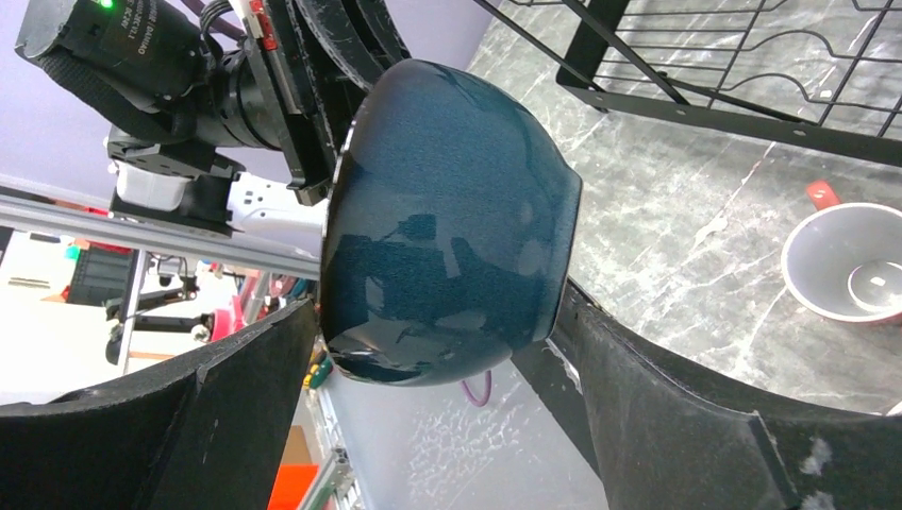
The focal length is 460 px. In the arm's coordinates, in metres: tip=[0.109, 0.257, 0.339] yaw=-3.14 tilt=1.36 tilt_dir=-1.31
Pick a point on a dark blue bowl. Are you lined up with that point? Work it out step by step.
Dark blue bowl: pixel (455, 204)
Going straight down, the gripper lands at: (441, 310)
Gap right in the image ≈ 0.028 m
Gap up in the image ≈ 0.021 m
Image right, in the arm's axes = (cos(yaw), sin(yaw)) = (cos(-3.14), sin(-3.14)) = (-1.000, -0.002)
Image up, in the arm's axes = (-sin(yaw), cos(yaw)) = (0.002, -1.000)
Move = gap right · image right + gap up · image up = 0.028 · (-1.000, -0.002) + 0.021 · (0.002, -1.000) = (-0.028, -0.021) m
Target = tip + move = (0.109, 0.257) + (-0.028, -0.021) = (0.081, 0.236) m
Distance to move = √((-0.028)² + (-0.021)²) = 0.035 m
Lined up (within 0.02 m)? 0.035 ≥ 0.02, so no
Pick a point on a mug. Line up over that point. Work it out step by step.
Mug: pixel (840, 262)
Going straight down, the gripper lands at: (441, 310)
Gap right in the image ≈ 0.053 m
Gap up in the image ≈ 0.069 m
Image right, in the arm's axes = (cos(yaw), sin(yaw)) = (cos(-3.14), sin(-3.14)) = (-1.000, -0.002)
Image up, in the arm's axes = (-sin(yaw), cos(yaw)) = (0.002, -1.000)
Move = gap right · image right + gap up · image up = 0.053 · (-1.000, -0.002) + 0.069 · (0.002, -1.000) = (-0.053, -0.069) m
Target = tip + move = (0.109, 0.257) + (-0.053, -0.069) = (0.056, 0.188) m
Distance to move = √((-0.053)² + (-0.069)²) = 0.087 m
Lined up before moving (within 0.02 m)? 0.087 ≥ 0.02, so no
